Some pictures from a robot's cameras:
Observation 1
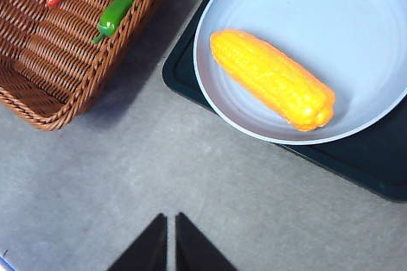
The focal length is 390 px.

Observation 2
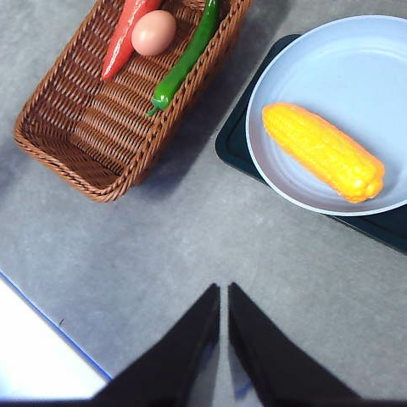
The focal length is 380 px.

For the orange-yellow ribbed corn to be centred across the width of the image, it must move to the left.
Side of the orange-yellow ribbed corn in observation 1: right.
